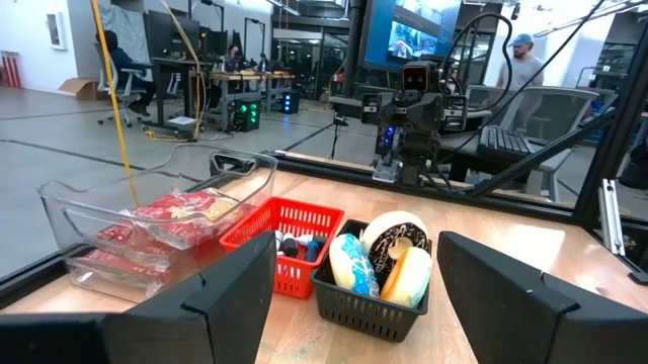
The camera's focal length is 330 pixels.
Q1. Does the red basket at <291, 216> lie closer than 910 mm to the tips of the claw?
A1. yes

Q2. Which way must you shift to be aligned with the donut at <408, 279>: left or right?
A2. My answer: right.

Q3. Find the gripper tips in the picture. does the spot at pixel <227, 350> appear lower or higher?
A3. In the picture, the spot at pixel <227, 350> appears lower than the gripper tips.

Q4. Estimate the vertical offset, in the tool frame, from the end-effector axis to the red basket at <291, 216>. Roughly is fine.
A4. Shift 6 in down.

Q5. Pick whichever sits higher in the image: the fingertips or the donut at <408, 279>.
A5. In the image, the fingertips appear higher than the donut at <408, 279>.

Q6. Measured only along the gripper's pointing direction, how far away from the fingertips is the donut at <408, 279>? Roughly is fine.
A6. About 6 in, forward only.

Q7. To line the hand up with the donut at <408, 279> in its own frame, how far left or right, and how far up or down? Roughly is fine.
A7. Shift 3 in right and 5 in down.

